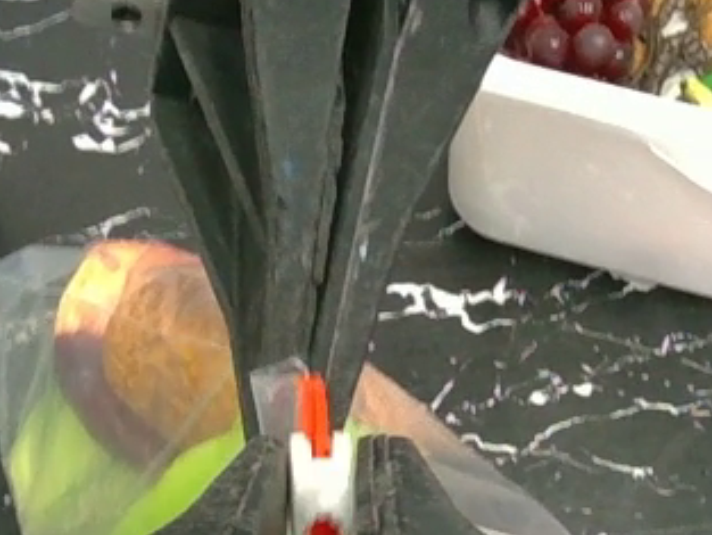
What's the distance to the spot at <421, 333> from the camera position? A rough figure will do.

It's roughly 47 centimeters from the lens.

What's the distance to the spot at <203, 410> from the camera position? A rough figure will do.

It's roughly 23 centimeters from the lens.

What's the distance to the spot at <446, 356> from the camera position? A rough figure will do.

It's roughly 46 centimeters from the lens.

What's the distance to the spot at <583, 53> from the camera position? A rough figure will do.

It's roughly 48 centimeters from the lens.

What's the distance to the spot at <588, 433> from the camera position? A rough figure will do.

It's roughly 44 centimeters from the lens.

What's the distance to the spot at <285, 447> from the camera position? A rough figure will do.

It's roughly 15 centimeters from the lens.

